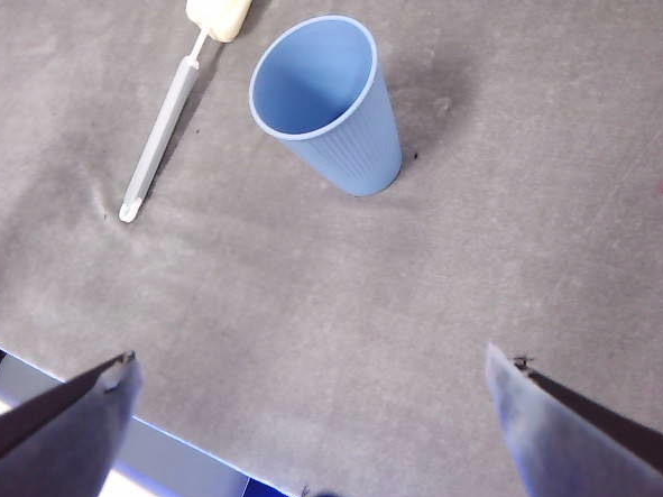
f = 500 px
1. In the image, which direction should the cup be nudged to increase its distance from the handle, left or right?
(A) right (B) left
(A) right
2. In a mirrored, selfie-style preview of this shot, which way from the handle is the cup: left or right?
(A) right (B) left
(B) left
